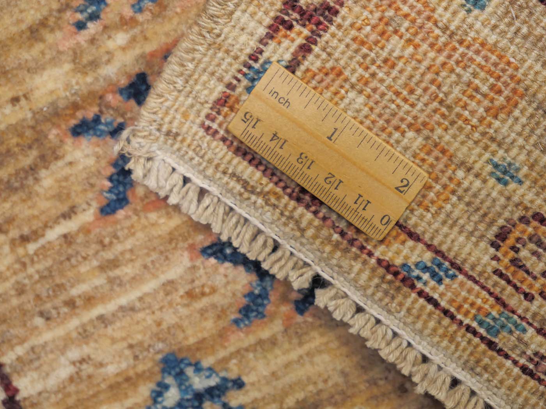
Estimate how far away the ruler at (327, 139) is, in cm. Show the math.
Endpoints: (249, 93), (405, 208)
Actual span ≈ 5.7 cm
Span in pixels = √((405 − 249)² + (208 − 93)²) = 194 px
Focal length ≈ 1890 px
Distance = focal length × actual span / span in pixels = 1890 × 5.7 / 194 = 55.5 cm
